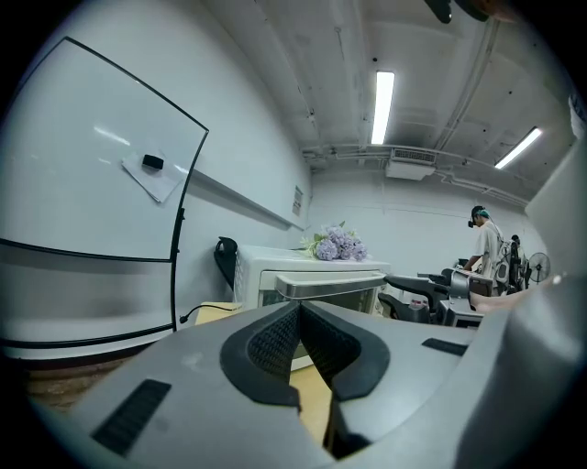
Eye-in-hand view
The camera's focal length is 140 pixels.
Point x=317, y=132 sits 203.4 cm from the camera.
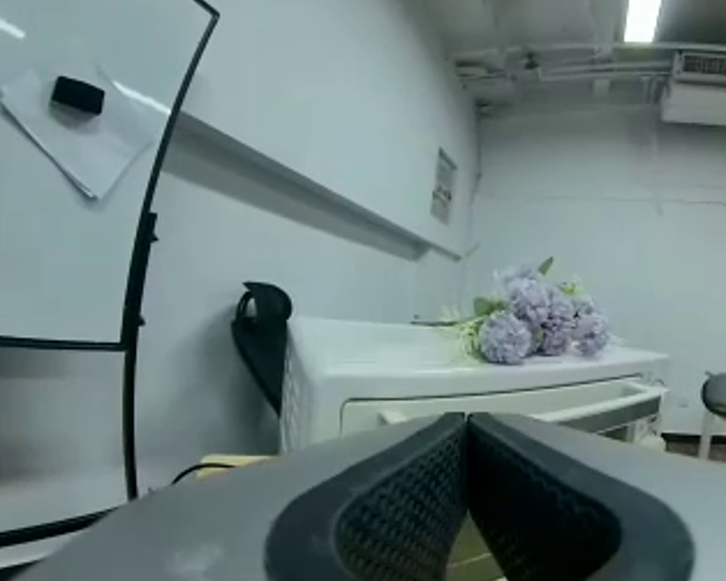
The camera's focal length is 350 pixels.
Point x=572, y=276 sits 261.2 cm from the camera.
